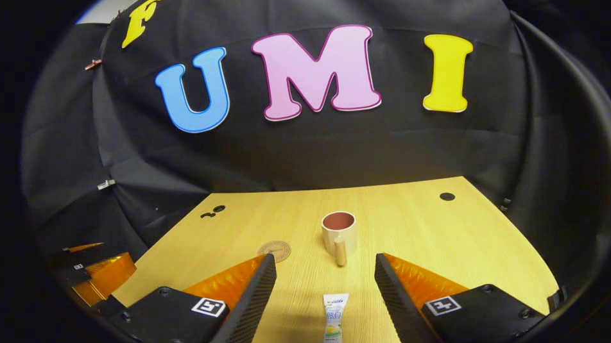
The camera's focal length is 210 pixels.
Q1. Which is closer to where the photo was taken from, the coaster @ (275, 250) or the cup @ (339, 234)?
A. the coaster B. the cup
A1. B

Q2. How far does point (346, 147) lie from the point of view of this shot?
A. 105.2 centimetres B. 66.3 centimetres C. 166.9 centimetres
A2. B

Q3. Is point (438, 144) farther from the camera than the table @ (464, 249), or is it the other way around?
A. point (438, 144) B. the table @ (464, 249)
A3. A

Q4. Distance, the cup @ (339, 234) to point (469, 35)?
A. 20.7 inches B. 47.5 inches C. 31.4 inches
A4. C

